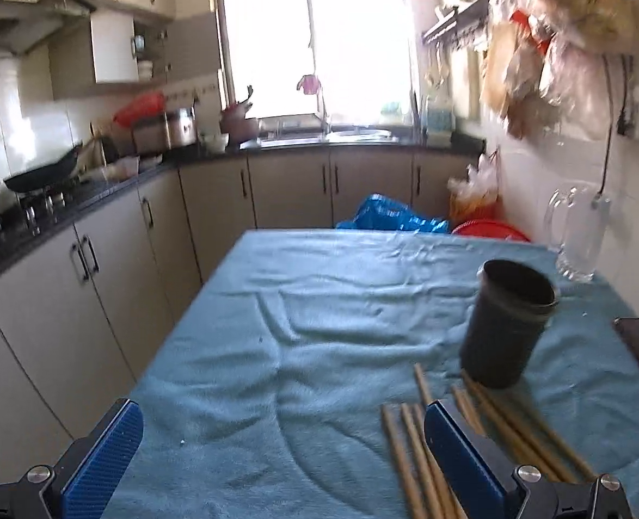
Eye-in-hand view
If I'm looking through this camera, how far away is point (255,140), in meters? It's 1.80 m away.
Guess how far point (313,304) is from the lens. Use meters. Maybe 0.42 m.
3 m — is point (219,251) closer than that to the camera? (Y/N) Y
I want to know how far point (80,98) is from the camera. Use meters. Point (80,98) sits about 1.32 m away.
